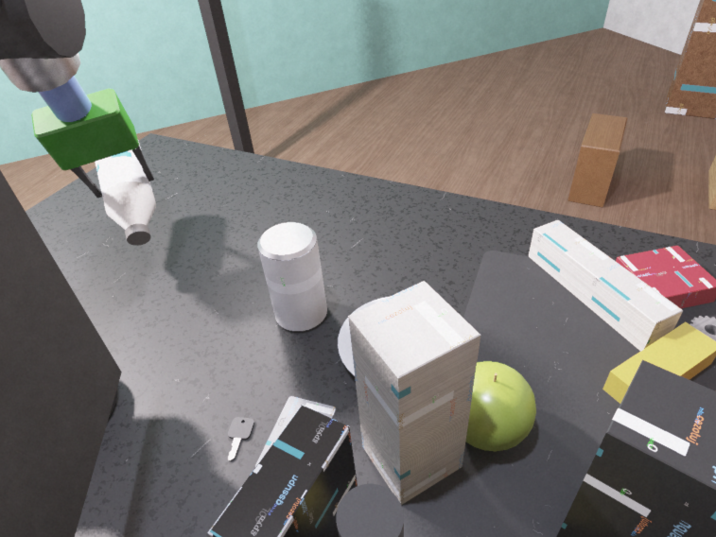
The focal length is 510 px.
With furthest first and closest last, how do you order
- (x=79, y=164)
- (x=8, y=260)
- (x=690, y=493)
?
(x=79, y=164)
(x=8, y=260)
(x=690, y=493)

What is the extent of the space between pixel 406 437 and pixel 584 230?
49.0 centimetres

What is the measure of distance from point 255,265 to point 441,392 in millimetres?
418

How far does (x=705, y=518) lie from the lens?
0.290 meters

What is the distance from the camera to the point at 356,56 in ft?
9.068

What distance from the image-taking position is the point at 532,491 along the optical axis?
1.506ft

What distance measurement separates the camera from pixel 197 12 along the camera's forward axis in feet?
7.707

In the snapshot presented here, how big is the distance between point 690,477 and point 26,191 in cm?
254.2

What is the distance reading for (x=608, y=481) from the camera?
32.5cm

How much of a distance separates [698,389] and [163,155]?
3.111 feet

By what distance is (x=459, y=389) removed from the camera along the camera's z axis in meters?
0.387

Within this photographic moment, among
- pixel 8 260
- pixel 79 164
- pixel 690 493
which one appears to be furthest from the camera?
pixel 79 164

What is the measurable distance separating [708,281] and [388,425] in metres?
0.456

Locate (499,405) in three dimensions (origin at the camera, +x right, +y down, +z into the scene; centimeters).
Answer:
(12.4, 12.0, 44.7)

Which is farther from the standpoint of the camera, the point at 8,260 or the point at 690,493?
the point at 8,260

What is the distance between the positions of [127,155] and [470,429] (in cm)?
57.7

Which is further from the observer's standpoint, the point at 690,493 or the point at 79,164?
the point at 79,164

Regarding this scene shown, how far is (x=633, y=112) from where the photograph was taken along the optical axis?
2381 millimetres

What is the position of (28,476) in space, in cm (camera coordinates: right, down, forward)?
(-21.0, 13.3, 32.3)

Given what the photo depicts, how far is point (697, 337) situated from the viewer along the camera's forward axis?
0.541 m

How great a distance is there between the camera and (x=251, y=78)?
2619 mm

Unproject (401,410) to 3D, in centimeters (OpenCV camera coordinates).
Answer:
(3.1, 10.1, 36.0)
